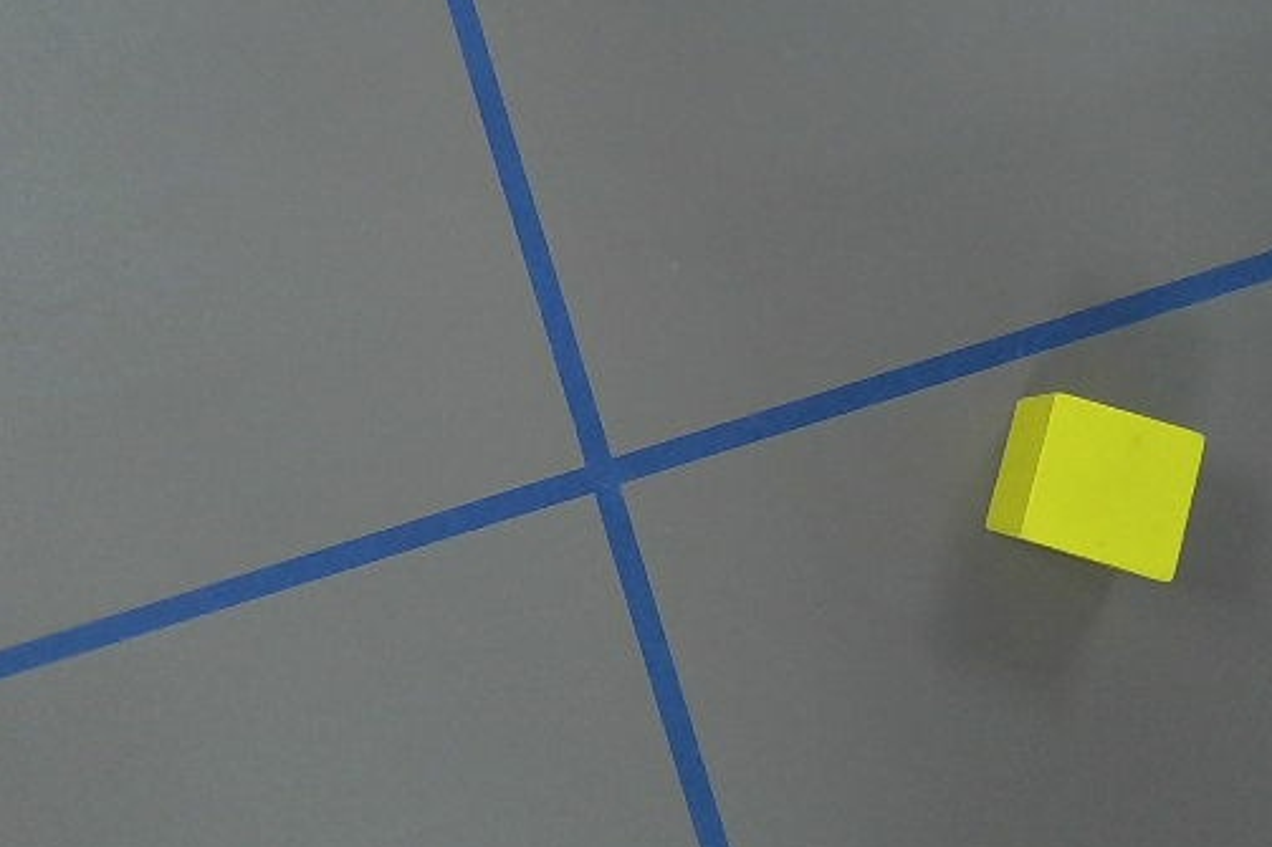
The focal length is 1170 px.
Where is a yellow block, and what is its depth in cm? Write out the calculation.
Position in the image: (1096, 479)
Edge pixels: (1004, 456), (1189, 509)
Size in the image = √((1189 − 1004)² + (509 − 456)²) = 192 px
Real size ≈ 6.1 cm
Depth = focal length × real size / size in the image = 1170 × 6.1 / 192 = 37.2 cm
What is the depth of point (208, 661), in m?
0.430
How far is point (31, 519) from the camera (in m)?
0.441
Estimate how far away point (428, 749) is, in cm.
42.1
